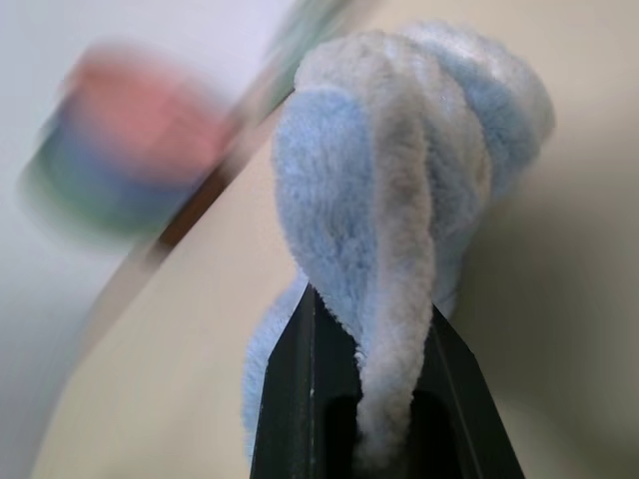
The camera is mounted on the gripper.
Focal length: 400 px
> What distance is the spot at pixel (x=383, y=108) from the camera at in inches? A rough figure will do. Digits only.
2
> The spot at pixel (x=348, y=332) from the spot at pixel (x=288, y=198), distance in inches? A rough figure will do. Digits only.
1
